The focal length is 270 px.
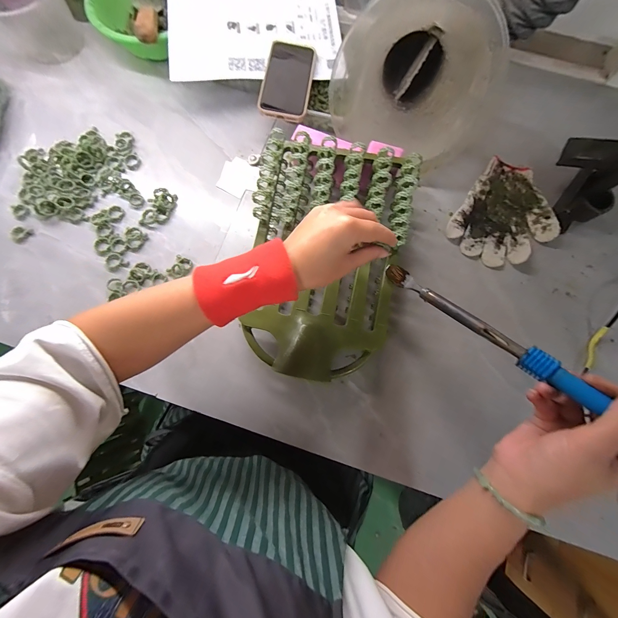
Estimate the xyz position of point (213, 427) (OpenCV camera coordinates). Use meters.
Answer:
(-0.154, 0.191, 0.437)

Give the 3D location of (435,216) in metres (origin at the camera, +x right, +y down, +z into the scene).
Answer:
(0.216, -0.159, 0.463)

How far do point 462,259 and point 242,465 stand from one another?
46.5 cm

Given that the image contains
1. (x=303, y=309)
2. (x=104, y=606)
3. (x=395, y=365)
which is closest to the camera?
(x=104, y=606)

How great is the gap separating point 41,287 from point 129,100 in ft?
1.22

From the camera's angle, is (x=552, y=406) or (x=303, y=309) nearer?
(x=552, y=406)

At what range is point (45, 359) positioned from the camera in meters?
0.21

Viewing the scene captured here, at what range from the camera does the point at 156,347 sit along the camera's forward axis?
0.857ft

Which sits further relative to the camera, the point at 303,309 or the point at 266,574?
the point at 303,309

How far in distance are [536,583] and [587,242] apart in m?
0.82

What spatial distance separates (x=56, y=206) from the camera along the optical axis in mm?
440

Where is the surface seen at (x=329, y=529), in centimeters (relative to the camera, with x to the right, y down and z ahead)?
(2.2, 24.2, 29.7)

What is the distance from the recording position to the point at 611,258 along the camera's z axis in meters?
0.45

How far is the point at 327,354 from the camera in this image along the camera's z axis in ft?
1.13

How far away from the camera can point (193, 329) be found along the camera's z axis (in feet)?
0.90

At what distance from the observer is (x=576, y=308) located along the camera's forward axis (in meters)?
0.43

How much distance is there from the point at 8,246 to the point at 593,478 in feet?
2.56

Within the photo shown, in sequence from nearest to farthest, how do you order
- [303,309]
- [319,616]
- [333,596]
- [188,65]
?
[319,616] → [333,596] → [303,309] → [188,65]

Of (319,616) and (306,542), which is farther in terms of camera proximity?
(306,542)

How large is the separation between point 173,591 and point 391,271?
357mm

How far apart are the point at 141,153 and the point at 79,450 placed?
0.48 meters

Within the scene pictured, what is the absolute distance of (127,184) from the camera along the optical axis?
45.6 cm

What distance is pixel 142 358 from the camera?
10.39 inches
